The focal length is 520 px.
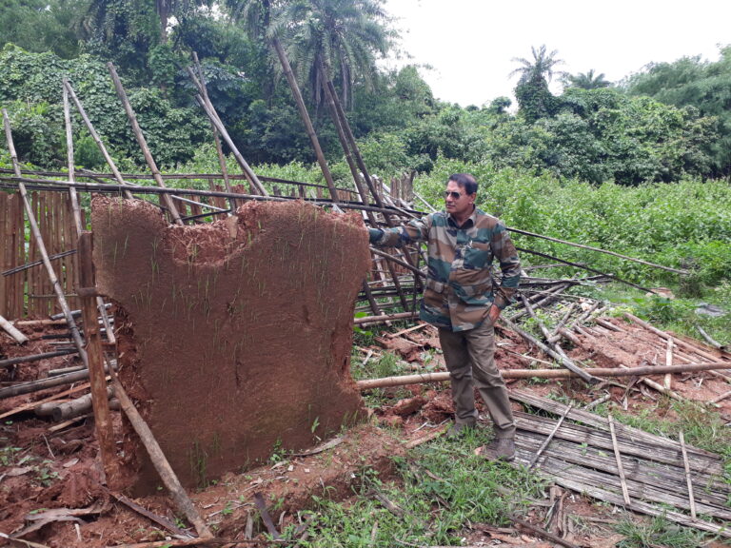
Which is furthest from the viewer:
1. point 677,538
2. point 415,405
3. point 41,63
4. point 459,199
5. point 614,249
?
point 41,63

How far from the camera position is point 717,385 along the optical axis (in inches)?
190

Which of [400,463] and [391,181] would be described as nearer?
[400,463]

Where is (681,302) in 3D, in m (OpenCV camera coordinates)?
(4.03, 0.36, 6.56)

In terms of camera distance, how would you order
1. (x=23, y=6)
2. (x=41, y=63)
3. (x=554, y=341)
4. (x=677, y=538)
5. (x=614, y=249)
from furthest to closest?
(x=23, y=6)
(x=41, y=63)
(x=614, y=249)
(x=554, y=341)
(x=677, y=538)

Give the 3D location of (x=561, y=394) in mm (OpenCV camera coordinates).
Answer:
(1728, 1063, 4555)

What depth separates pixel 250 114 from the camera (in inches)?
920

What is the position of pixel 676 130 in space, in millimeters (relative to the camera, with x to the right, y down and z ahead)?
(13531, -6237, 22453)

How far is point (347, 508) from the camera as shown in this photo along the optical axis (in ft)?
9.55

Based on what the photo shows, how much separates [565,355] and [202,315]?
12.6 feet

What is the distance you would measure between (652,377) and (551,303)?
85.9 inches

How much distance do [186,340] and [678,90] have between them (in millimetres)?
29830

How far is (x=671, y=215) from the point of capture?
394 inches

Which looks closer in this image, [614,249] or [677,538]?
[677,538]

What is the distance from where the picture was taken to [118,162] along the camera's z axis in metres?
15.4

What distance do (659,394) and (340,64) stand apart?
72.6 feet

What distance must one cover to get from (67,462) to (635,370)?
175 inches

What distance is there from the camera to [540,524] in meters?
2.91

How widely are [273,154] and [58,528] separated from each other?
22.5 metres

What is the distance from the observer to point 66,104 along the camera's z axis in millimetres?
4586

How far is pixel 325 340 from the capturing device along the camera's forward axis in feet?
10.9

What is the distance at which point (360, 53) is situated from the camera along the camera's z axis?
23.9m

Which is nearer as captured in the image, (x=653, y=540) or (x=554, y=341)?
(x=653, y=540)
